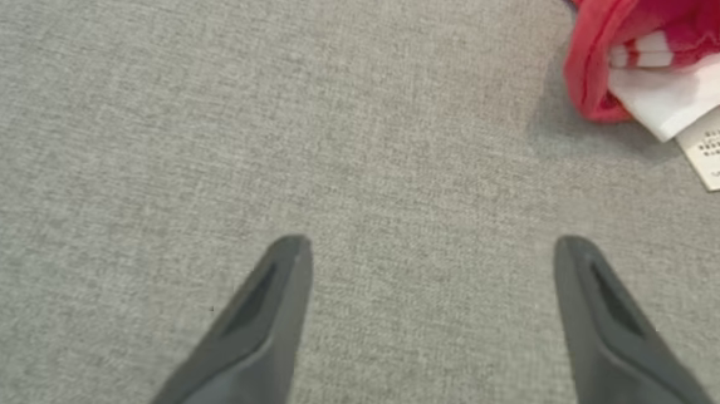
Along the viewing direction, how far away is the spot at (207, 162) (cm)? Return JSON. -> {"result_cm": 16.3}
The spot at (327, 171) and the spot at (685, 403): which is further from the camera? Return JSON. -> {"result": "spot at (327, 171)"}
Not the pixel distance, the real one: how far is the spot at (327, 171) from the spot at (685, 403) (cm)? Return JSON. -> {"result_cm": 11.5}
